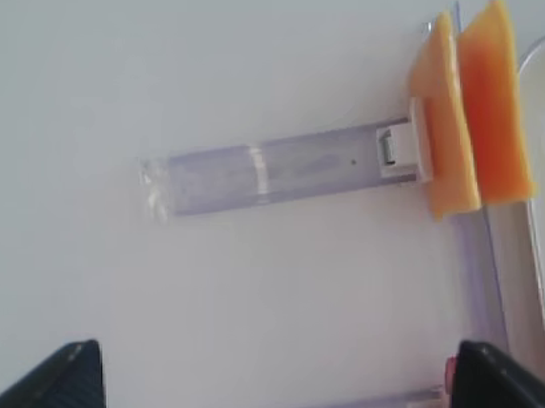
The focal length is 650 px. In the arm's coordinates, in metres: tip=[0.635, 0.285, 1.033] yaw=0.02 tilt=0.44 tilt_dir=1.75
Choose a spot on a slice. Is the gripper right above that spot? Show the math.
Slice: pixel (487, 43)
Where the gripper would land: (305, 291)
Gap right in the image ≈ 0.080 m
Gap up in the image ≈ 0.110 m
Image right, in the arm's axes = (cos(yaw), sin(yaw)) = (cos(0.02), sin(0.02)) = (1.000, 0.020)
Image up, in the arm's axes = (-sin(yaw), cos(yaw)) = (-0.020, 1.000)
Move = gap right × image right + gap up × image up = 0.080 × (1.000, 0.020) + 0.110 × (-0.020, 1.000) = (0.078, 0.112) m
Target = tip + move = (0.635, 0.285) + (0.078, 0.112) = (0.713, 0.397) m
Distance to move = √(0.078² + 0.112²) = 0.136 m
Lined up (within 0.02 m)? 0.136 ≥ 0.02, so no
